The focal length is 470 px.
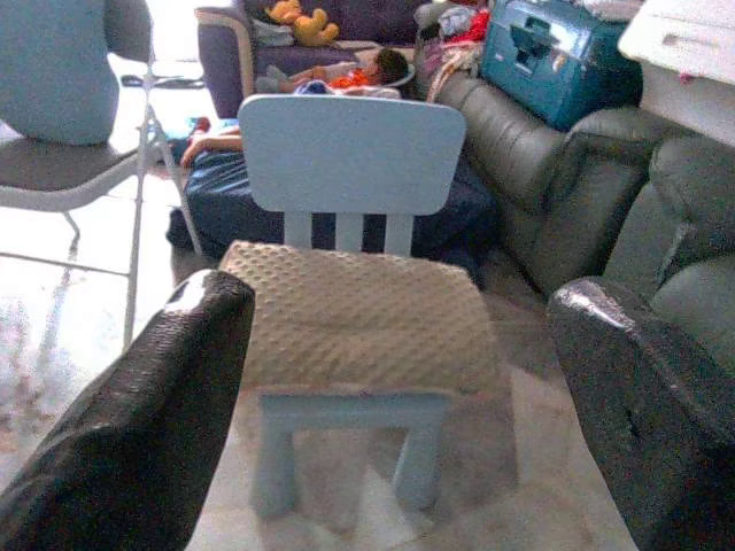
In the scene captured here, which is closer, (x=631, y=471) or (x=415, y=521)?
(x=631, y=471)

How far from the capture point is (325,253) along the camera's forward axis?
788 millimetres

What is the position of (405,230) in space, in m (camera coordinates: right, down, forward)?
(0.061, -0.081, 0.840)

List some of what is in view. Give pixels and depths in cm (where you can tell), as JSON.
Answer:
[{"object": "small light-blue plastic chair", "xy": [350, 155]}, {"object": "teal hard case", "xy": [557, 59], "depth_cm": 121.6}, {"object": "pillow", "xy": [362, 316], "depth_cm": 67.1}, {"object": "metal-legged folding chair", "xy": [69, 161], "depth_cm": 95.1}, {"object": "blue-grey cushion", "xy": [57, 69], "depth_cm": 92.5}, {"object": "white box", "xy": [689, 47], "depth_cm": 86.6}]

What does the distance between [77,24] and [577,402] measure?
1141 millimetres

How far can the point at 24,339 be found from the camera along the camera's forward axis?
1.079 metres

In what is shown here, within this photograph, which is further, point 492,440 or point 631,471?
point 492,440

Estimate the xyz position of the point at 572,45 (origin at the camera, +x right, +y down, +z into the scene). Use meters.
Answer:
(0.496, -0.571, 1.153)

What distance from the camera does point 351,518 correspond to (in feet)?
2.761

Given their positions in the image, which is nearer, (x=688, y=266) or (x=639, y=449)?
(x=639, y=449)

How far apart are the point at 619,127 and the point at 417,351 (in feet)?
2.349

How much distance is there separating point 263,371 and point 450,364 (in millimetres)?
250

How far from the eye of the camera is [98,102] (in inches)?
38.53

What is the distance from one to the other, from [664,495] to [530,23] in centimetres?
151.7

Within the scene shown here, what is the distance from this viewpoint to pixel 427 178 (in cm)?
79.4

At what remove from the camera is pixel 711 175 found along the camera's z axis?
0.813 metres

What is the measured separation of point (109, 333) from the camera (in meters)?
1.117

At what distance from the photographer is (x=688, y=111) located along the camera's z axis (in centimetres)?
96.0
